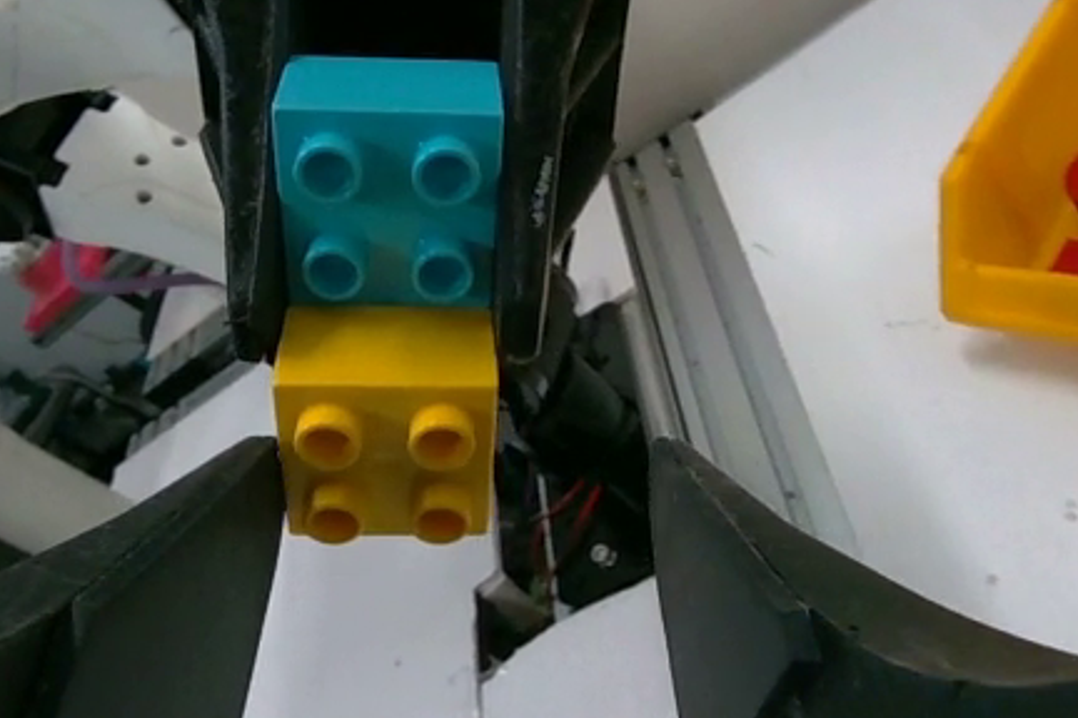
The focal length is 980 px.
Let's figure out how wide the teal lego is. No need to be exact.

~30 millimeters

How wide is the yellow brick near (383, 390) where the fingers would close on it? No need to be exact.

~31 millimeters

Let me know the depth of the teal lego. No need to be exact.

~134 millimeters

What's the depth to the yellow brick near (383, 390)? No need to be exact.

~136 millimeters

